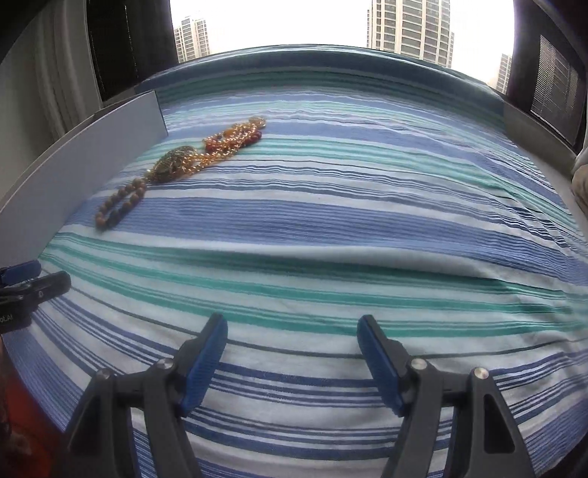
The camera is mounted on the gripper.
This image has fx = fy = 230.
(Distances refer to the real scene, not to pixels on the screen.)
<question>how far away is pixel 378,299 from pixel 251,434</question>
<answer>It comes to 10.9 cm.</answer>
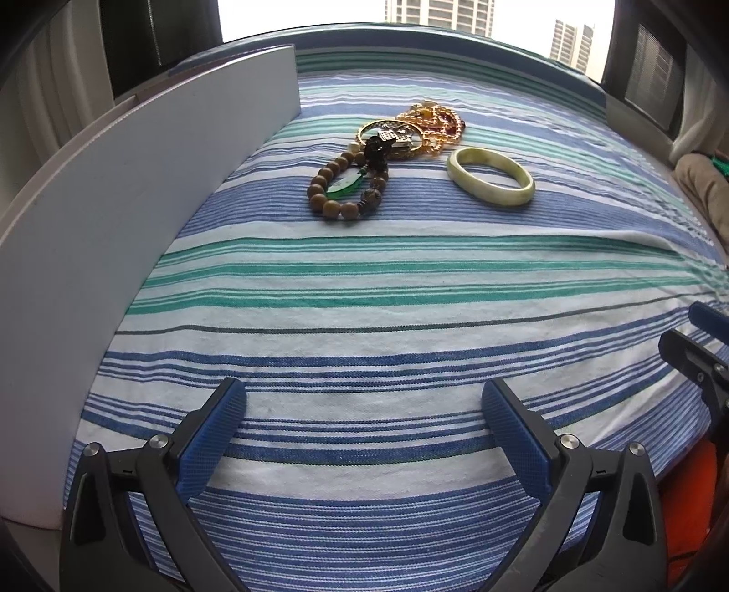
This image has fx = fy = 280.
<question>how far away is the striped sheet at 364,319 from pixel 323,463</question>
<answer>It comes to 6.6 cm.</answer>
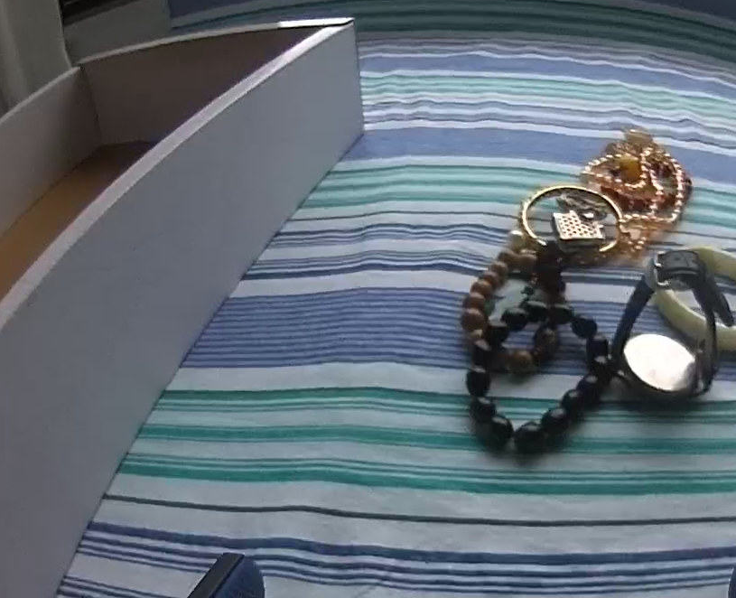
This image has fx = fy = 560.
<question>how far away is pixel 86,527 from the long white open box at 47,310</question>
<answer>It comes to 9.7 cm.</answer>
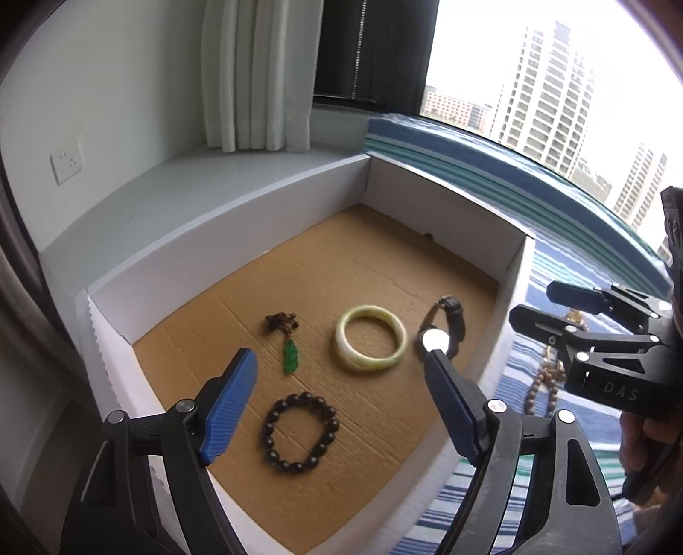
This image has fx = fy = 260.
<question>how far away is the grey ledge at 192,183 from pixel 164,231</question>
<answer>It comes to 17.8 cm.</answer>
